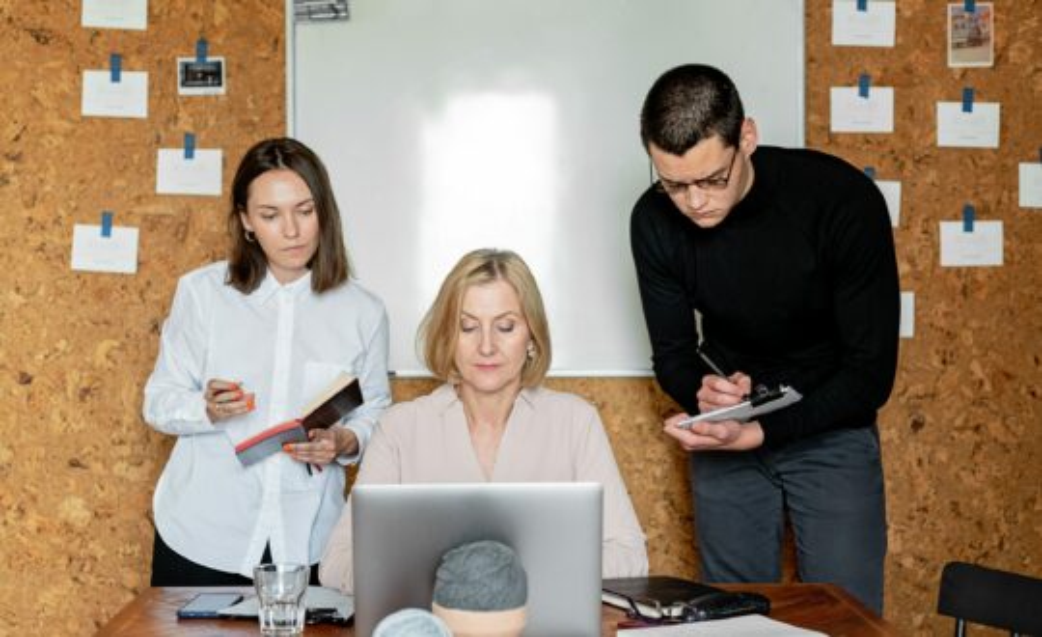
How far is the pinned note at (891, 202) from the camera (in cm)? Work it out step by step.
Edge pixels: (879, 179), (897, 227)
Real size: about 14.0 cm
Size in pixels = sqrt((897 - 879)^2 + (227 - 179)^2) = 51 px
Focal length: about 1210 px
Distance = focal length * real size / size in pixels = 1210 * 14.0 / 51 = 332.2 cm
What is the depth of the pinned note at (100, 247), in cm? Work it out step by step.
Edge pixels: (70, 249), (138, 249)
Real size: about 18.4 cm
Size in pixels = 138 - 70 = 68 px
Distance = focal length * real size / size in pixels = 1210 * 18.4 / 68 = 327.4 cm
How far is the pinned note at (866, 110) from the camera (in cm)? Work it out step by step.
Edge pixels: (829, 110), (894, 110)
Real size: about 17.6 cm
Size in pixels = 894 - 829 = 65 px
Distance = focal length * real size / size in pixels = 1210 * 17.6 / 65 = 327.6 cm
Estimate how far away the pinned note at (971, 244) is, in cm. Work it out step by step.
Edge pixels: (939, 244), (1004, 244)
Real size: about 17.9 cm
Size in pixels = 1004 - 939 = 65 px
Distance = focal length * real size / size in pixels = 1210 * 17.9 / 65 = 333.2 cm
